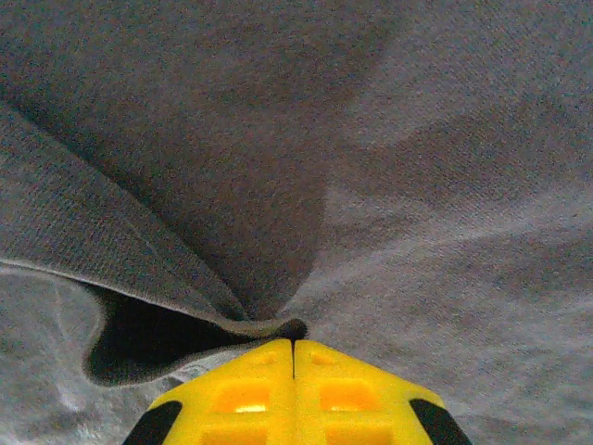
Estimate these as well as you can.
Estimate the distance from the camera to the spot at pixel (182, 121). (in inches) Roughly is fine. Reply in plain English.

Depth: 4 inches.

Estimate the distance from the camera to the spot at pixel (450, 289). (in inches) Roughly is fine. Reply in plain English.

Depth: 5 inches.

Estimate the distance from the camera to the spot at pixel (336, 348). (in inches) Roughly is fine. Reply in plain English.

Depth: 5 inches.

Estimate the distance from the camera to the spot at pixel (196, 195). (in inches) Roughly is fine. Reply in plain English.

Depth: 4 inches.

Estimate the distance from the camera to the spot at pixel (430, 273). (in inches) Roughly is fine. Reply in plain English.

Depth: 5 inches.

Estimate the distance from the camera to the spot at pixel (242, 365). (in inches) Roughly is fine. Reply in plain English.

Depth: 3 inches.

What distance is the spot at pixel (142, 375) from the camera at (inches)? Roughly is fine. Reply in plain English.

About 4 inches.

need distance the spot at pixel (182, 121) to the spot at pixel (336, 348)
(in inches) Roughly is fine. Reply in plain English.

My estimate is 3 inches.

